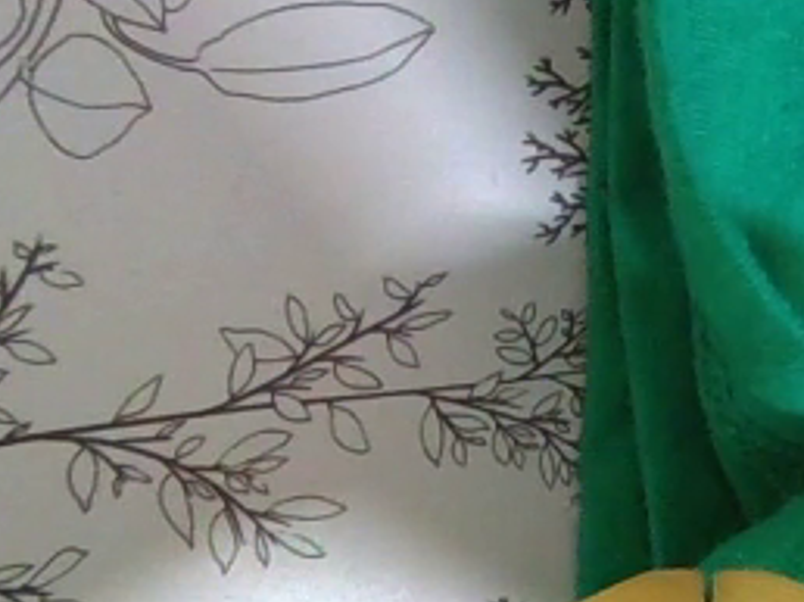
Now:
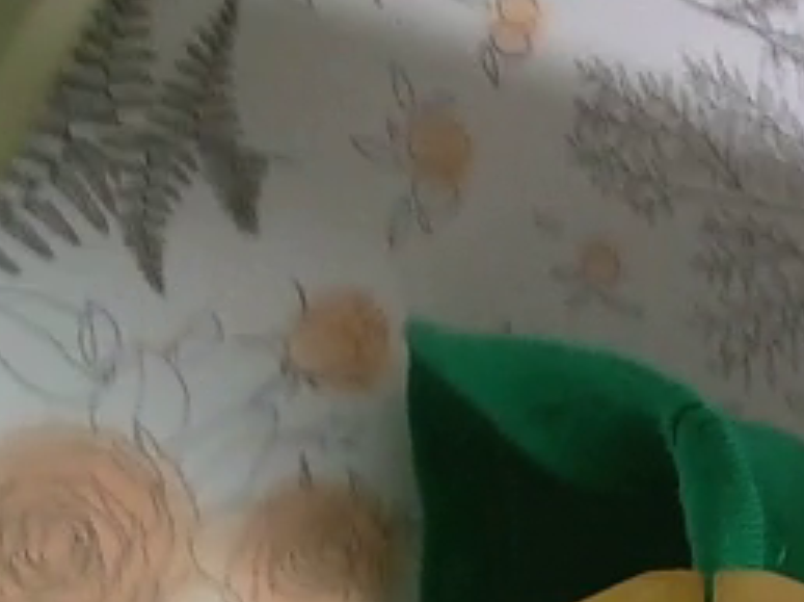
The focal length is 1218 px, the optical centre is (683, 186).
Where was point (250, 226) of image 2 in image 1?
out of view
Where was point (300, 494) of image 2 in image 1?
out of view
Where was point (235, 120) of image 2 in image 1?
out of view
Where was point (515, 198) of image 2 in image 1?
out of view
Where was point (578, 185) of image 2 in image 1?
out of view
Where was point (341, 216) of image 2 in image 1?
out of view
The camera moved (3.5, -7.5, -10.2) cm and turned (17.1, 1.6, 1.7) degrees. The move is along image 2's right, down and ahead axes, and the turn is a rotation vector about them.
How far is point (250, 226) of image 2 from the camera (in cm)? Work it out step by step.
Match in image 1: out of view, so can't triangulate
Depth ≈ 22.4 cm
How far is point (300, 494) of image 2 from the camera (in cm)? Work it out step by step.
Match in image 1: out of view, so can't triangulate
Depth ≈ 21.8 cm
